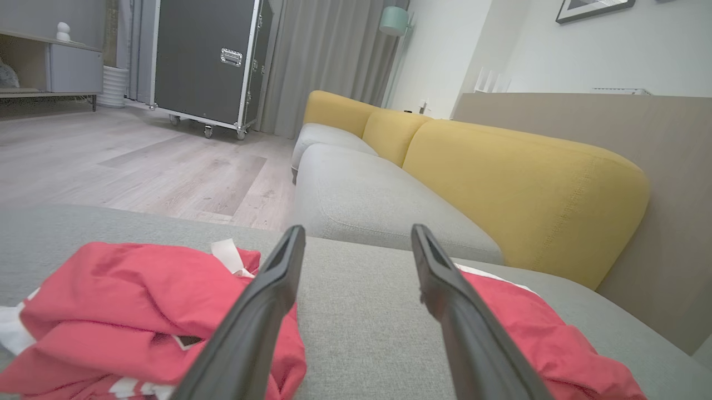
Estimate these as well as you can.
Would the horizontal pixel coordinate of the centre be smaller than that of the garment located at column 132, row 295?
no

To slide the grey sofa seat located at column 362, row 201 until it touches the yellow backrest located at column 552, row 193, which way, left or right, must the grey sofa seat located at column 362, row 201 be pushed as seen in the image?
right

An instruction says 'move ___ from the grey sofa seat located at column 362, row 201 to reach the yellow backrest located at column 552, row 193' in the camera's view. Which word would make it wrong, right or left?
left

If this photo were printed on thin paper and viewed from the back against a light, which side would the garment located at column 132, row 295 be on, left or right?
right

